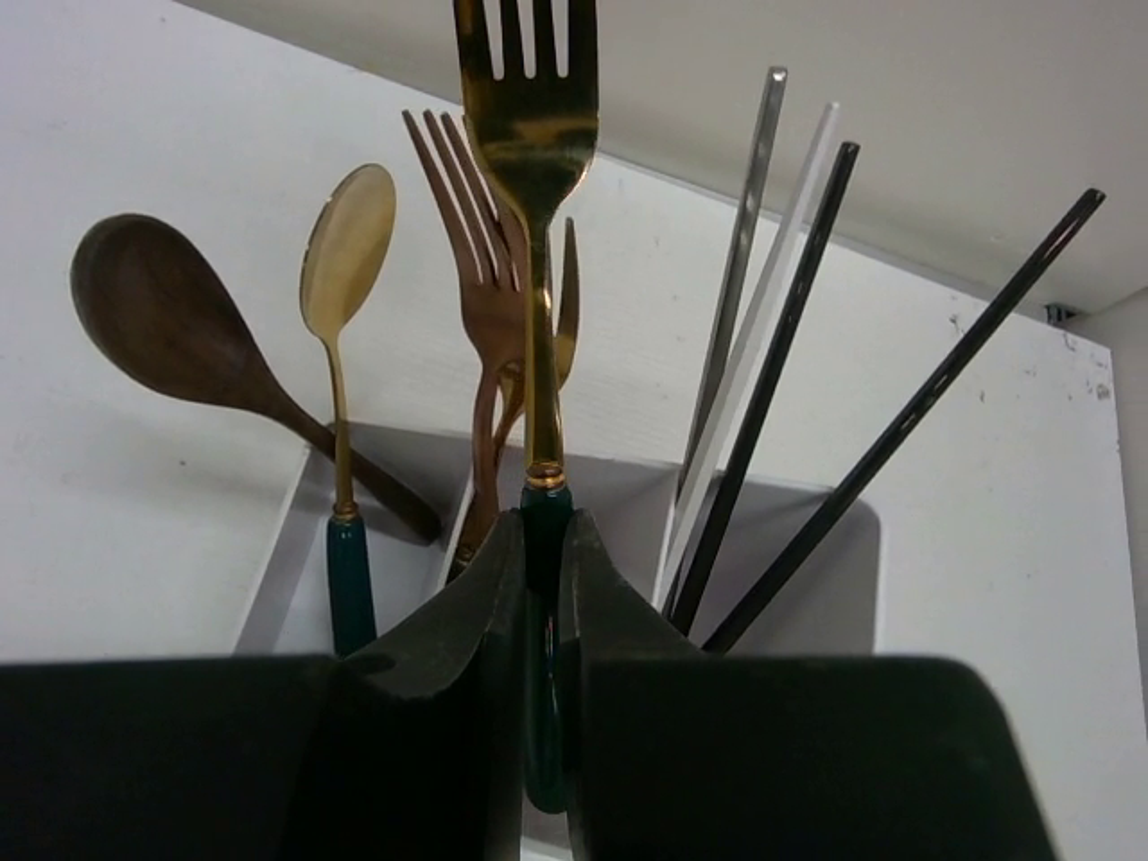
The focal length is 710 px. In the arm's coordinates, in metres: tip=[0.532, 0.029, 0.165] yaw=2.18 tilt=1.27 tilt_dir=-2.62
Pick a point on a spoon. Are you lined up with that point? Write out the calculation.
Spoon: at (156, 309)
Where the gripper would land if it went straight down: (552, 527)
Gap right in the image ≈ -0.085 m
Gap up in the image ≈ 0.044 m
Image right, in the arm's axes = (cos(yaw), sin(yaw)) = (cos(2.18), sin(2.18)) = (-0.572, 0.820)
Image up, in the arm's axes = (-sin(yaw), cos(yaw)) = (-0.820, -0.572)
Move = gap right * image right + gap up * image up = -0.085 * (-0.572, 0.820) + 0.044 * (-0.820, -0.572) = (0.013, -0.095) m
Target = tip + move = (0.532, 0.029) + (0.013, -0.095) = (0.545, -0.066) m
Distance to move = sqrt(0.013^2 + (-0.095)^2) = 0.096 m
Lined up (within 0.02 m)? 0.096 >= 0.02, so no
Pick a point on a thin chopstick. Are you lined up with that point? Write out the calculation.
Thin chopstick: at (808, 530)
Where the gripper would land if it went straight down: (552, 527)
Gap right in the image ≈ 0.069 m
Gap up in the image ≈ 0.007 m
Image right, in the arm's axes = (cos(yaw), sin(yaw)) = (cos(2.18), sin(2.18)) = (-0.572, 0.820)
Image up, in the arm's axes = (-sin(yaw), cos(yaw)) = (-0.820, -0.572)
Move = gap right * image right + gap up * image up = 0.069 * (-0.572, 0.820) + 0.007 * (-0.820, -0.572) = (-0.045, 0.053) m
Target = tip + move = (0.532, 0.029) + (-0.045, 0.053) = (0.487, 0.082) m
Distance to move = sqrt((-0.045)^2 + 0.053^2) = 0.070 m
Lined up (within 0.02 m)? 0.070 >= 0.02, so no
